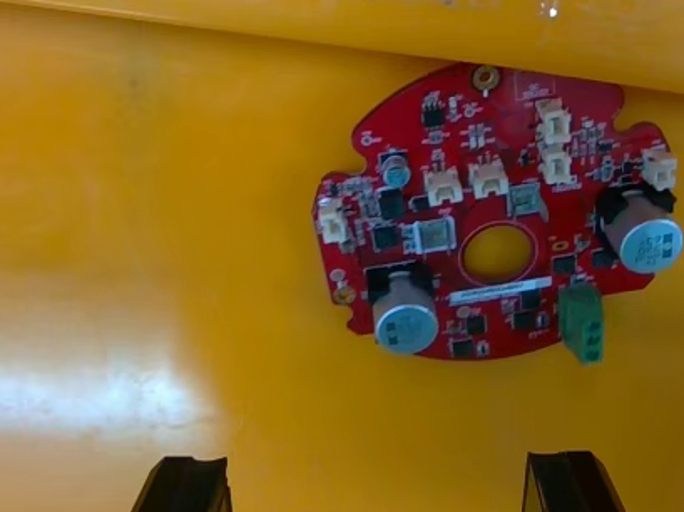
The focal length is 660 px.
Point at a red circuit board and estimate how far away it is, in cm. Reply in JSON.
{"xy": [444, 119], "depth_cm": 15.5}
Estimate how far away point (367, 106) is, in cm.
16.7
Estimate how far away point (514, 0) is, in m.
0.098
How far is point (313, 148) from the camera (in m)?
0.170
